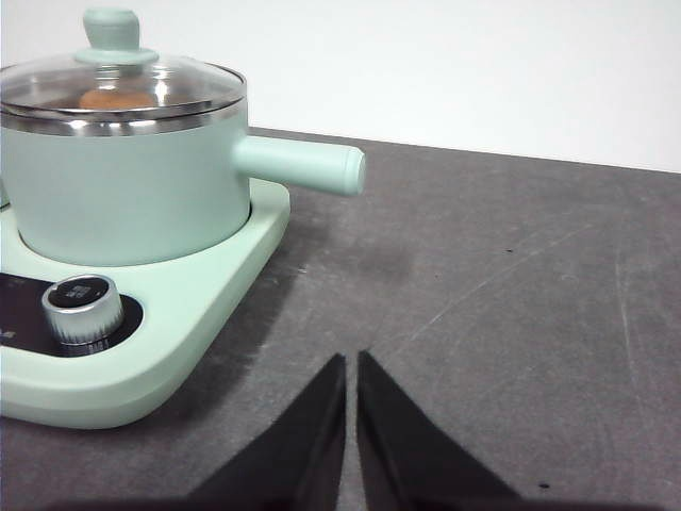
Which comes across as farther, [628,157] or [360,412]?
[628,157]

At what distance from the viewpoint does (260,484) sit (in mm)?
69

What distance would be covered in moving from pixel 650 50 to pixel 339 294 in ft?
1.791

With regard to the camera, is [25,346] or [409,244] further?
[409,244]

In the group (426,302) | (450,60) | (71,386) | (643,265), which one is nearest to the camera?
(71,386)

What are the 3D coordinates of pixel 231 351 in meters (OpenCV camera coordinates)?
(-0.076, 0.064, 0.311)

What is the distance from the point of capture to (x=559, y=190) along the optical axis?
0.594 m

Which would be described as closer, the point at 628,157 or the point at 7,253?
the point at 7,253

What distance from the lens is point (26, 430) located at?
250mm

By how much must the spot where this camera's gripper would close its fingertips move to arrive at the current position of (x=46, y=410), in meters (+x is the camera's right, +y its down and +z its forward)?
(-0.135, 0.040, 0.090)

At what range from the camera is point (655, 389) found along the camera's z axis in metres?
0.307

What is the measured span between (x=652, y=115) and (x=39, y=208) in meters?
0.714

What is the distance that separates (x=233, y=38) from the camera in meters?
0.691

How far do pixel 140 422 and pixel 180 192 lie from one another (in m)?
0.130

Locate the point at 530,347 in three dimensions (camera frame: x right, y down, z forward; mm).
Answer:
(125, 65, 334)

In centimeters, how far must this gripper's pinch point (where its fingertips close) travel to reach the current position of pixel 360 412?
1.5

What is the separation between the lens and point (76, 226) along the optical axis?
0.275 meters

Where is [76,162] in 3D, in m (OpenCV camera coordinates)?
(-0.144, -0.048, 0.255)

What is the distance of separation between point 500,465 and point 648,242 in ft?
1.136

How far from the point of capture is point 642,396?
300mm

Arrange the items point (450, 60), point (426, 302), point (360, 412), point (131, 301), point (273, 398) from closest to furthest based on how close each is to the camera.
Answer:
point (360, 412) → point (131, 301) → point (273, 398) → point (426, 302) → point (450, 60)

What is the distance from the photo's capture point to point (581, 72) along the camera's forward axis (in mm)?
640

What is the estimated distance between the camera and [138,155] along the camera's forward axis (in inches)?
10.26

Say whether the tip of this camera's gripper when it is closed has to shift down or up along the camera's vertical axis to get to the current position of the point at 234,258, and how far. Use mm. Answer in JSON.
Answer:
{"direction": "up", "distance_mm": 27}

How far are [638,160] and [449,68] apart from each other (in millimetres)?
298

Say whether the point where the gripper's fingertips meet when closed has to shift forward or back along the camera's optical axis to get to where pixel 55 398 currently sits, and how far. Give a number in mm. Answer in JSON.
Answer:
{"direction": "forward", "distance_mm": 87}

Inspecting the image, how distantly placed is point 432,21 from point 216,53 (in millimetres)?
311
